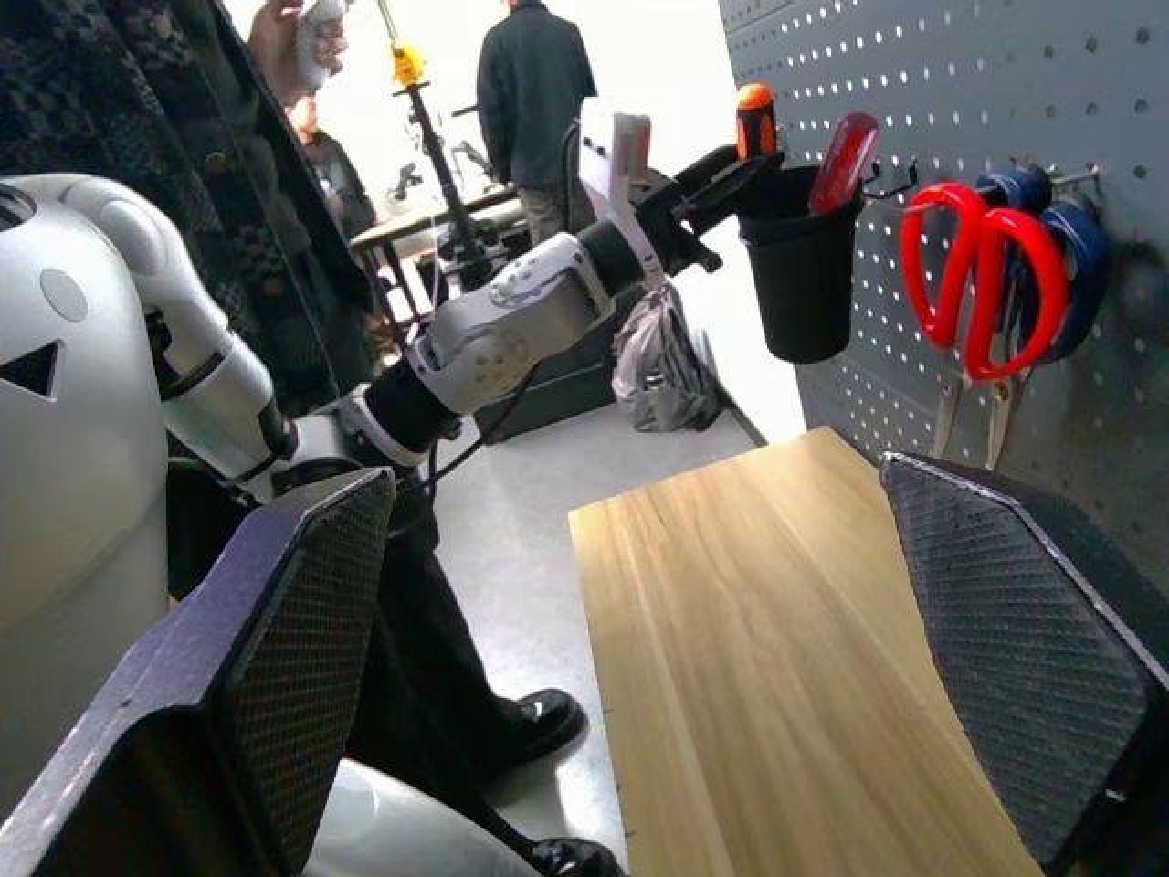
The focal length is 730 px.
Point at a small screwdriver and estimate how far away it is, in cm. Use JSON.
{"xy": [757, 101], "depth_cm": 39.7}
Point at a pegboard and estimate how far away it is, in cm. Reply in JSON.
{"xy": [972, 83], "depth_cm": 35.5}
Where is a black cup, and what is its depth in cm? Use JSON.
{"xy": [786, 265], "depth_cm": 42.9}
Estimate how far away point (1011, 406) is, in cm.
35.1
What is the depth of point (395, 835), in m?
0.442
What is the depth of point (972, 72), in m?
0.353
